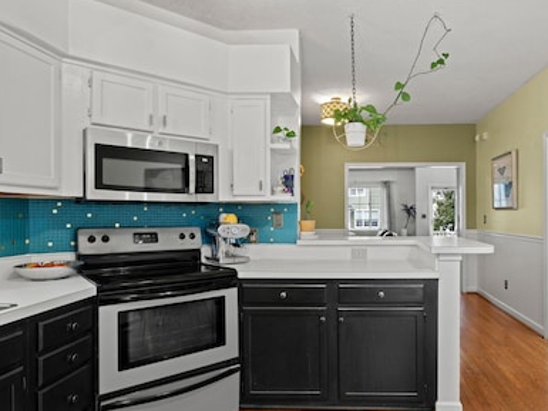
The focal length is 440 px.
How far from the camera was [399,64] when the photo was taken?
4034 mm

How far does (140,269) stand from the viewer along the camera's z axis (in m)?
2.87

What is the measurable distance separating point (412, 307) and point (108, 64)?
2.32m

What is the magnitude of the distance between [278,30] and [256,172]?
1.13m

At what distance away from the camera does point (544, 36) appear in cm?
324

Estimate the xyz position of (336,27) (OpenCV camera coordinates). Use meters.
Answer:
(0.48, -1.33, 3.31)

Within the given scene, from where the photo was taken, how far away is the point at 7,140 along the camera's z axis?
231cm

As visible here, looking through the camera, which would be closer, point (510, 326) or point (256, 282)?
point (256, 282)

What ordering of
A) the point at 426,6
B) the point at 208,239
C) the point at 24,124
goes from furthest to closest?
the point at 208,239 > the point at 426,6 > the point at 24,124

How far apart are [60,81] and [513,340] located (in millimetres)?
4210

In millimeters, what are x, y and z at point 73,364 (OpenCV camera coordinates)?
(-892, 726, 2150)

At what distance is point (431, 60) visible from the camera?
3.92 metres

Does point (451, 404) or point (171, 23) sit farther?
point (171, 23)

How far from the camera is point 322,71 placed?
4.33 metres

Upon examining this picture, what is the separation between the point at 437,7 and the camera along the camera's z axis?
2.90 metres

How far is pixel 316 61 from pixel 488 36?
1.49 metres

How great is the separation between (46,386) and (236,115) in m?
2.00

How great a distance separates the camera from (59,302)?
6.77 ft

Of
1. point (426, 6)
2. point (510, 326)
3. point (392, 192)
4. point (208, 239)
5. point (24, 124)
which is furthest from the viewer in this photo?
point (392, 192)

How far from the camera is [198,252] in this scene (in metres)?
3.30

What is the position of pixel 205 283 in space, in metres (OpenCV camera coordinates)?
(-0.37, 0.45, 2.60)

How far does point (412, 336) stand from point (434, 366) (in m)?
0.23

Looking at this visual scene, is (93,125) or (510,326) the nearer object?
(93,125)
